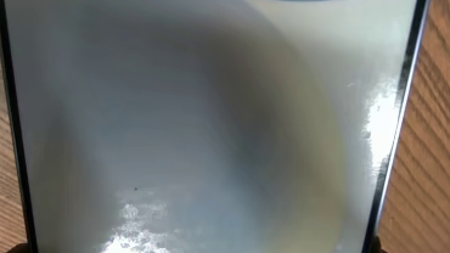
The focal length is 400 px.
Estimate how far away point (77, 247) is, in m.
0.087
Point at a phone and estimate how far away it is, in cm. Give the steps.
Location: (209, 27)
Endpoints: (12, 126), (399, 126)
Span in the image = 399 - 12 = 387 px
Real span ≈ 7.5 cm
Depth = focal length * real span / span in the image = 400 * 7.5 / 387 = 7.8 cm
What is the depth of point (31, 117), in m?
0.076
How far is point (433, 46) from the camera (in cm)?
21.0
